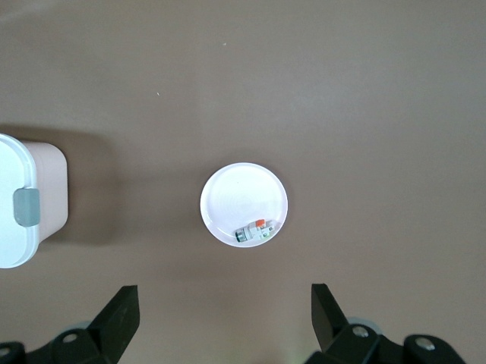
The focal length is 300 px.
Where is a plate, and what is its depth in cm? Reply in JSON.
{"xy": [244, 193], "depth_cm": 63.1}
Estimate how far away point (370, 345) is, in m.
0.096
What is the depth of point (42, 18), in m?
0.584
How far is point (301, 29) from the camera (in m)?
0.571
